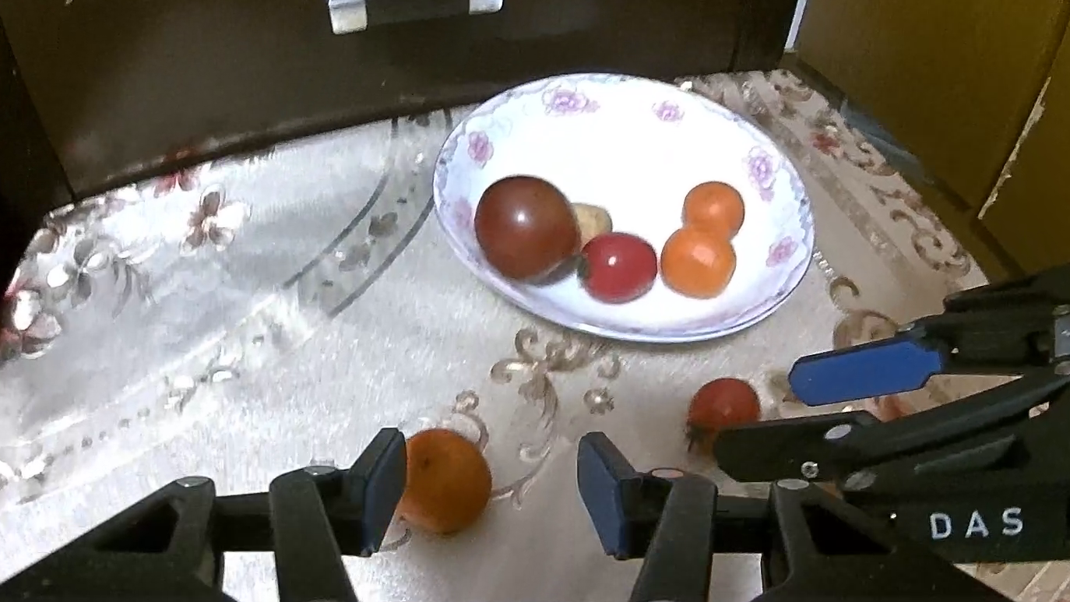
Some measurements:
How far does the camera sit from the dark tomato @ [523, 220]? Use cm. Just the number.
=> 21.9
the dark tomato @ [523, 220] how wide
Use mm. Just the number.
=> 40
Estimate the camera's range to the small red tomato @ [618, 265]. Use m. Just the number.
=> 0.231
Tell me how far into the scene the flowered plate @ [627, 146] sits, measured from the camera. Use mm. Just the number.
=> 306
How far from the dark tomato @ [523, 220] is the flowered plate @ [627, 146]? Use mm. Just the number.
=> 121
